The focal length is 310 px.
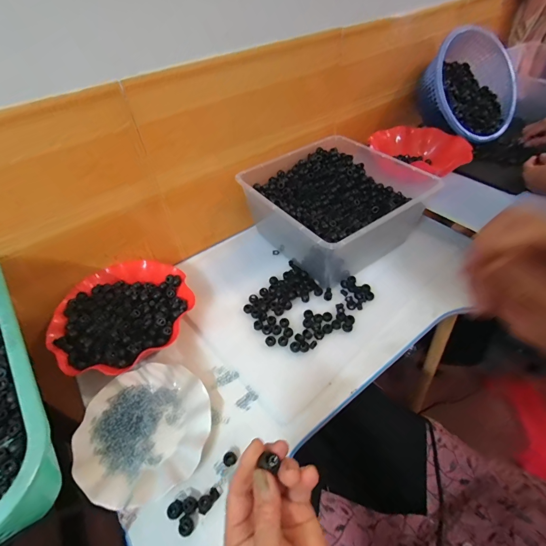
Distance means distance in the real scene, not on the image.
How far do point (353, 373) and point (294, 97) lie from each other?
24.59 inches

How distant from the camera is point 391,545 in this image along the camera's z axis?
0.43 metres

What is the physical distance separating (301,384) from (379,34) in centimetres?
84.0

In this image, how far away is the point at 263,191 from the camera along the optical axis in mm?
663

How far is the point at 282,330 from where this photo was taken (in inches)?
21.38

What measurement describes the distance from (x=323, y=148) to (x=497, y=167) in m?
0.44

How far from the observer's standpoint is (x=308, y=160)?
72.7 cm

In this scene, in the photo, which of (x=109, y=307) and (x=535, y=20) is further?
(x=535, y=20)

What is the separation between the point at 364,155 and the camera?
723 mm

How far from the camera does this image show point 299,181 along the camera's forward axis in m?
0.70

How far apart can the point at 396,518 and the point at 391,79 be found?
982 mm

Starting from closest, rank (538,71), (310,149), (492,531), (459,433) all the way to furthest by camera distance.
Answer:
(492,531) < (310,149) < (459,433) < (538,71)

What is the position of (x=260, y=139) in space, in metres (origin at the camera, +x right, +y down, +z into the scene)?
(-0.033, -0.350, 0.819)

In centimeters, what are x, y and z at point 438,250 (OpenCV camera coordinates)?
(36.6, -5.0, 69.0)

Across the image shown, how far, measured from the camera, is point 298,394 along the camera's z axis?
47.6 centimetres

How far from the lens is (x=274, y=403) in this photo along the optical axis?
469 millimetres

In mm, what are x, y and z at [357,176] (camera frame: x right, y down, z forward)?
(194, -221, 720)

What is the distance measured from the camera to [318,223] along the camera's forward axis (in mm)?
617

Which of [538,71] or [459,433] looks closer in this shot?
[459,433]

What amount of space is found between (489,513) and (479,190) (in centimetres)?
64.7

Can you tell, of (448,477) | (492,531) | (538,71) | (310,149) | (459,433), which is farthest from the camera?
(538,71)

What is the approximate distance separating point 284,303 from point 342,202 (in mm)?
276
